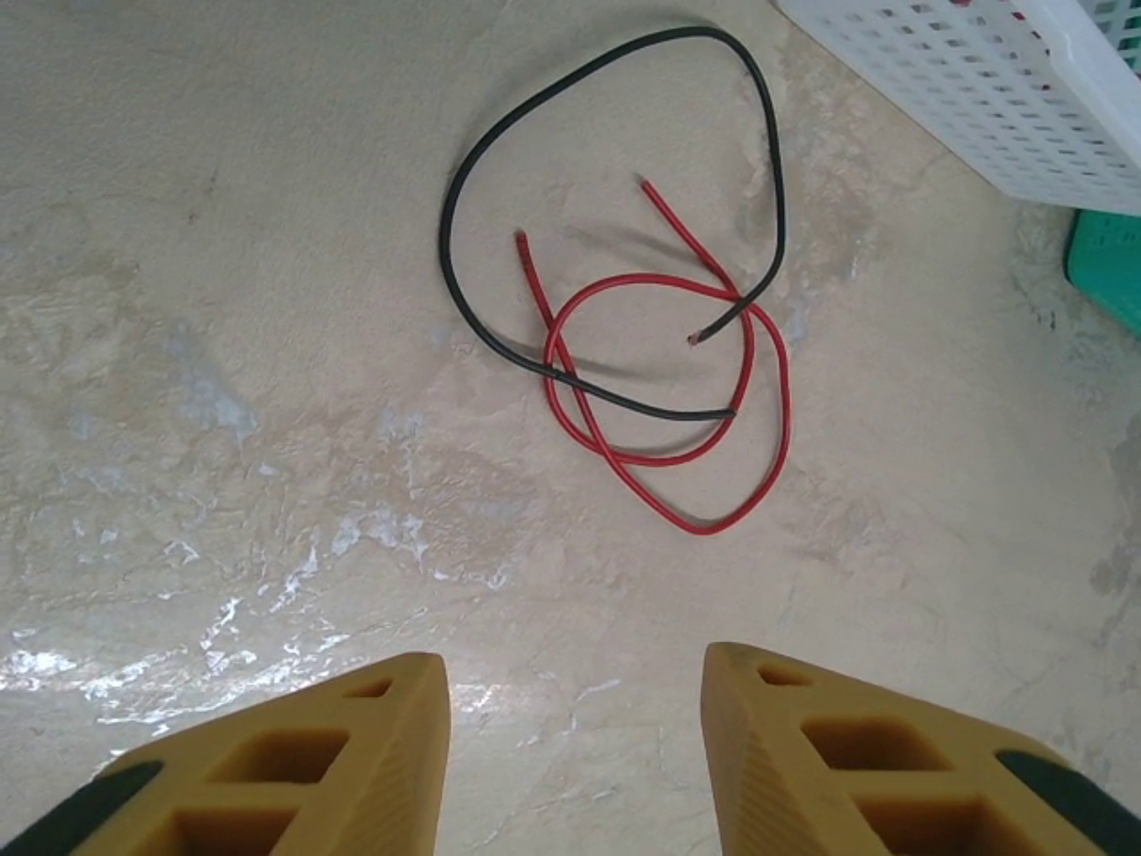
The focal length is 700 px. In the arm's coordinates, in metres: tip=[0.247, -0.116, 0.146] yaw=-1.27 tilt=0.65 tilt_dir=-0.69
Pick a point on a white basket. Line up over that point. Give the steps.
White basket: at (1024, 88)
Going straight down, the gripper lands at: (329, 493)
Offset right in the picture ≈ 0.216 m
Offset up in the picture ≈ 0.133 m
Picture right, in the arm's axes = (cos(yaw), sin(yaw)) = (cos(-1.27), sin(-1.27)) = (0.296, -0.955)
Picture up, in the arm's axes = (-sin(yaw), cos(yaw)) = (0.955, 0.296)
Move = offset right × picture right + offset up × picture up = 0.216 × (0.296, -0.955) + 0.133 × (0.955, 0.296) = (0.191, -0.167) m
Goal = tip + move = (0.247, -0.116) + (0.191, -0.167) = (0.438, -0.283) m
Length of the move = √(0.191² + (-0.167)²) = 0.254 m
Lined up already (within 0.02 m)? 0.254 ≥ 0.02, so no
